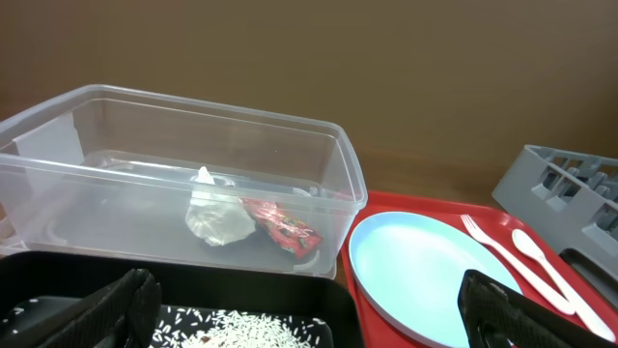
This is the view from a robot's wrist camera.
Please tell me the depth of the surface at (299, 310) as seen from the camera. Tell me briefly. 276 mm.
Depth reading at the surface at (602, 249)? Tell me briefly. Its depth is about 380 mm.
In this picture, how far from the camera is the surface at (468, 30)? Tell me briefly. Estimated at 546 mm.
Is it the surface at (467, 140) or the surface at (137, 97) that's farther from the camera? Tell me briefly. The surface at (467, 140) is the farther one.
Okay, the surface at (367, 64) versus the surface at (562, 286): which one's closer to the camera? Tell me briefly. The surface at (562, 286) is the nearer one.
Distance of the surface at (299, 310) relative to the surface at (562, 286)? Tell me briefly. Estimated: 317 mm.
